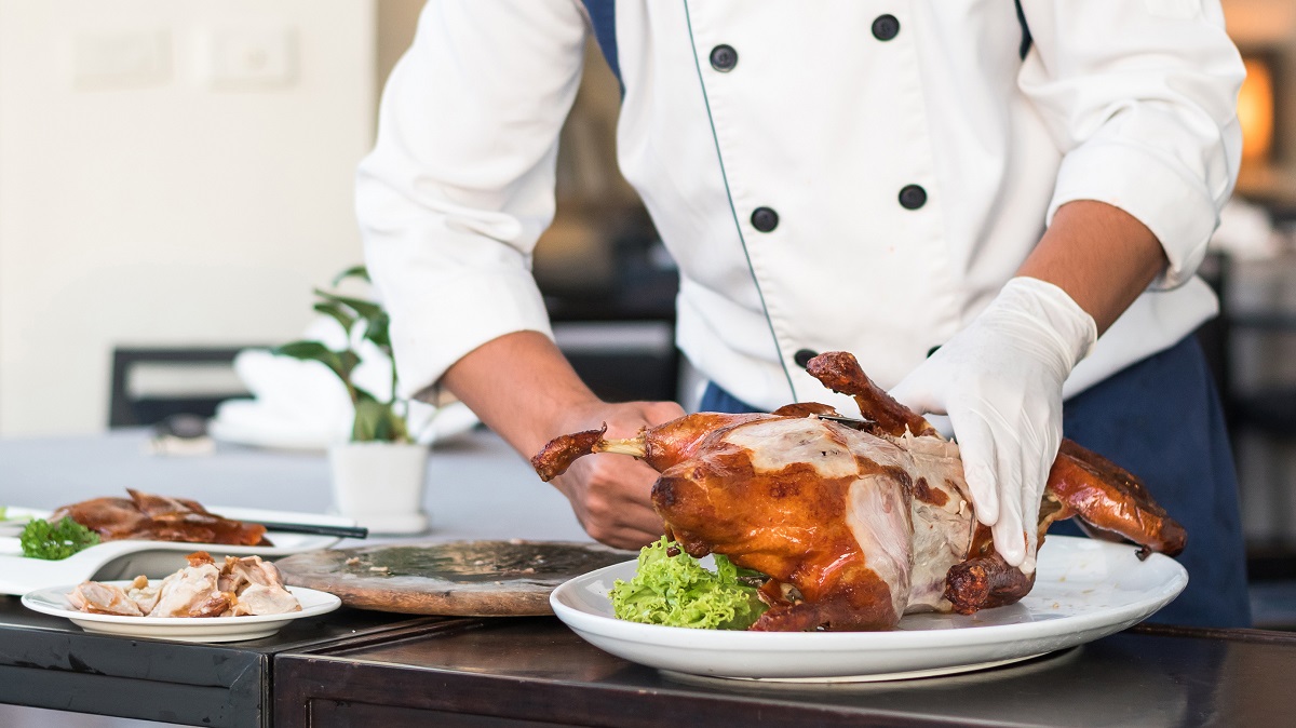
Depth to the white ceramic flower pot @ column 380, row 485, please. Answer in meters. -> It's about 1.934m away.
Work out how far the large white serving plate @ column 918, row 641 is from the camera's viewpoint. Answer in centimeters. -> Its depth is about 115.3cm.
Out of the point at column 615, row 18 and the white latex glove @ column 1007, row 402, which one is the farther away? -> The point at column 615, row 18 is deeper.
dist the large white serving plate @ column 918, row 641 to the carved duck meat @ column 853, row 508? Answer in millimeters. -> About 108mm.
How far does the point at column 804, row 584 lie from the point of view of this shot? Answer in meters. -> That's 1.215m.
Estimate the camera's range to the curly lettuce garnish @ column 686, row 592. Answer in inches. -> Close to 48.6in.
